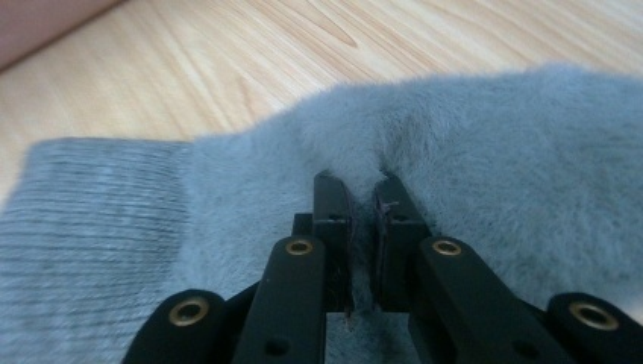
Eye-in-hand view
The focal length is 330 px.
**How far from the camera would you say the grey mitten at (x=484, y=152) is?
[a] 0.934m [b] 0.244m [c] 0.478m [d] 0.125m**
d

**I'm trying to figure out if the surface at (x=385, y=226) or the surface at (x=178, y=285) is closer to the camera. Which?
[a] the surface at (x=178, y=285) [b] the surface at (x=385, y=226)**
b

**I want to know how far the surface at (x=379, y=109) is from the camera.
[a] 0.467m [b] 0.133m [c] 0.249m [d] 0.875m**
b

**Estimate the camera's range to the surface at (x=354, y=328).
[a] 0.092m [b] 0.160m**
a

